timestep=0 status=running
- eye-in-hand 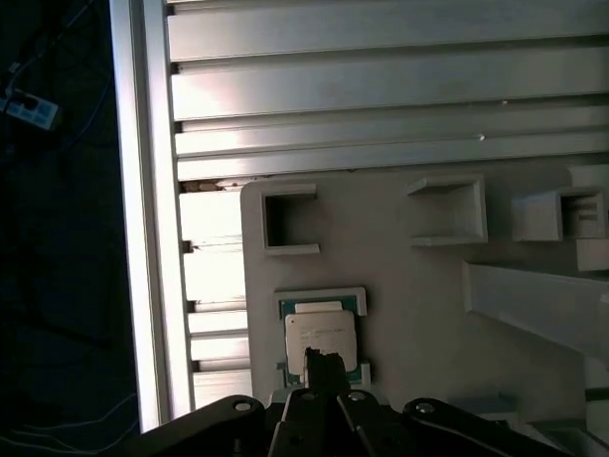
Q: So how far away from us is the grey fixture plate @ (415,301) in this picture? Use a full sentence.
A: From the viewpoint of this photo, the grey fixture plate @ (415,301) is 9.9 in away.
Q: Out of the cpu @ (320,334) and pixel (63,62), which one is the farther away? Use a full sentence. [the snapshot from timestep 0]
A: As for the cpu @ (320,334) and pixel (63,62), the farther away is pixel (63,62).
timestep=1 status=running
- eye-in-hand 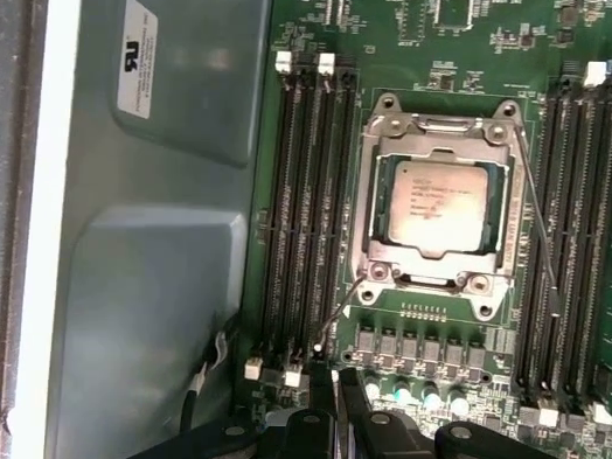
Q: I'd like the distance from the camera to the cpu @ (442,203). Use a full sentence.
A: The distance from the camera to the cpu @ (442,203) comes out to 8.5 in.
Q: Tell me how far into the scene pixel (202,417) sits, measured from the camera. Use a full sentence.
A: The distance between the lens and pixel (202,417) is 8.4 in.
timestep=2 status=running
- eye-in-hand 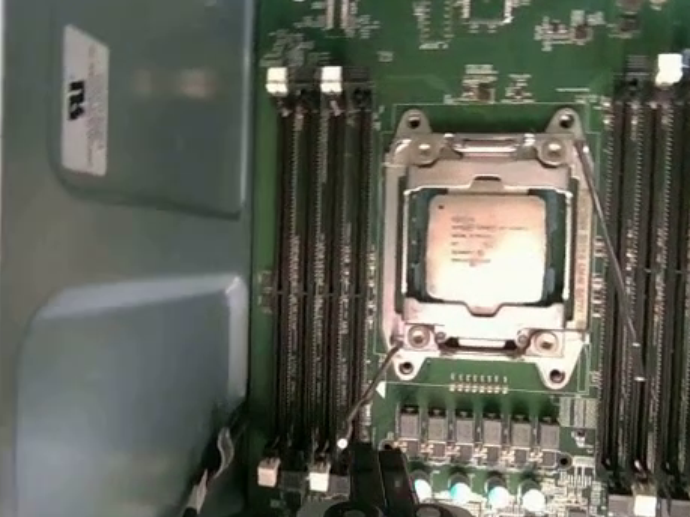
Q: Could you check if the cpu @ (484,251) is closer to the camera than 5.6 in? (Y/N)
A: N.
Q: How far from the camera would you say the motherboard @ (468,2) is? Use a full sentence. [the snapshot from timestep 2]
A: Looking through the camera, the motherboard @ (468,2) is about 9.1 in away.
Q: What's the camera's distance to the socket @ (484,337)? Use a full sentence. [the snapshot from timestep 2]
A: The socket @ (484,337) sits 8.8 in from the camera.
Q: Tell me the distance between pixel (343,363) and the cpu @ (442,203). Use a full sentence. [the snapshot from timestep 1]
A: Pixel (343,363) and the cpu @ (442,203) sit about 3.7 in from each other.
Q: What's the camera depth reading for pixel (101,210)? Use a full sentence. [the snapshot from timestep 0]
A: By my estimate, pixel (101,210) is 42.5 in from the camera.
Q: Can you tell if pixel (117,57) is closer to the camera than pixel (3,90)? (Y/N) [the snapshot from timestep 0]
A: Y.
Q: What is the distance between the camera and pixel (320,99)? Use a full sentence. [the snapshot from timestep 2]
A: The range from the camera to pixel (320,99) is 9.0 in.
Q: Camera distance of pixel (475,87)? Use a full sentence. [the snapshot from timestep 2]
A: Relative to the camera, pixel (475,87) sits at a depth of 9.1 in.
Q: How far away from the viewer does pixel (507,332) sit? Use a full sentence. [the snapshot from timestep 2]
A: The distance from the camera to pixel (507,332) is 8.7 in.
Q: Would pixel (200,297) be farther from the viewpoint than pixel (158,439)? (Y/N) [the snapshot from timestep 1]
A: Y.
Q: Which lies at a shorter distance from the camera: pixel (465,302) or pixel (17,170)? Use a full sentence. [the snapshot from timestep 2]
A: Measured from the camera, the closer of pixel (465,302) and pixel (17,170) is pixel (17,170).
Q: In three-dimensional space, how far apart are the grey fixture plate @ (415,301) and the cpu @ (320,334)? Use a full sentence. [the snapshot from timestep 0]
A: In the real scene, the grey fixture plate @ (415,301) and the cpu @ (320,334) are separated by 2.6 in, point to point.
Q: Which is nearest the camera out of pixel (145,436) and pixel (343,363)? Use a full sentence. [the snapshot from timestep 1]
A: Between pixel (343,363) and pixel (145,436), the nearer to the camera turns out to be pixel (145,436).
